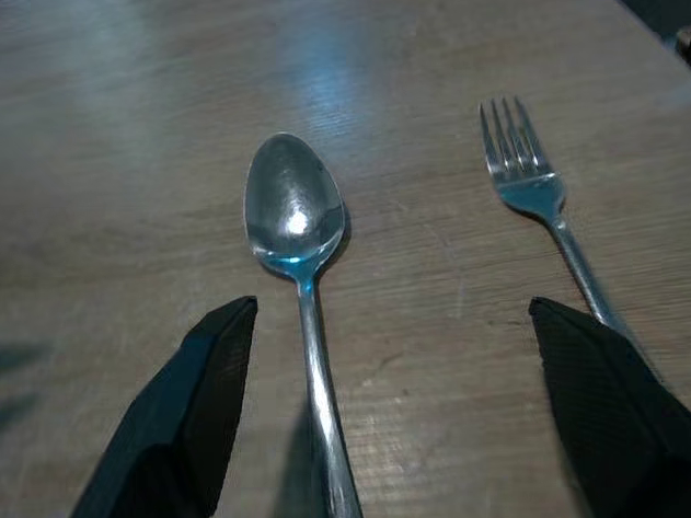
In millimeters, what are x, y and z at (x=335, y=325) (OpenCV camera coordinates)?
(-3, 21, 142)

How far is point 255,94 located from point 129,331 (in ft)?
0.484

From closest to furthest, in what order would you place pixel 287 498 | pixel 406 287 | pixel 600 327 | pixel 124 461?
pixel 124 461 < pixel 600 327 < pixel 287 498 < pixel 406 287

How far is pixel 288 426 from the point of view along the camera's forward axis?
12.5cm

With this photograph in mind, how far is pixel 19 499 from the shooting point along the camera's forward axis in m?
0.131

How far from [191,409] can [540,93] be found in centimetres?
18.9

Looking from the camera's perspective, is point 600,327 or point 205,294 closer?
point 600,327

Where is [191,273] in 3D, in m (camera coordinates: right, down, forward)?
(-0.058, 0.005, 0.168)

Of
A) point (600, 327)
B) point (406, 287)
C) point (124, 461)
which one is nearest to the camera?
point (124, 461)

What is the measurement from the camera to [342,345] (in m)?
0.138

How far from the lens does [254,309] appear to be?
4.16 inches

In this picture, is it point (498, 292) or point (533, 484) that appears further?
point (498, 292)

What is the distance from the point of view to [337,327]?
0.465ft

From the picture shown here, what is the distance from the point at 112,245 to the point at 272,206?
0.254 feet

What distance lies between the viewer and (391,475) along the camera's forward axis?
0.113 m

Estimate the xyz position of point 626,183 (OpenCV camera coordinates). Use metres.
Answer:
(0.097, -0.026, 0.152)

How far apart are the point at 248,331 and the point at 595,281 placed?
0.099 m

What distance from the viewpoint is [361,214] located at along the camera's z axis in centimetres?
16.8

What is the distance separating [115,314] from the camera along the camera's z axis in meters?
0.166

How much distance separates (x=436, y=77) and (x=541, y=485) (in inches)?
7.15

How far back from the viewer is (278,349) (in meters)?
0.140

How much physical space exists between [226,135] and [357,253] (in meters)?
0.111
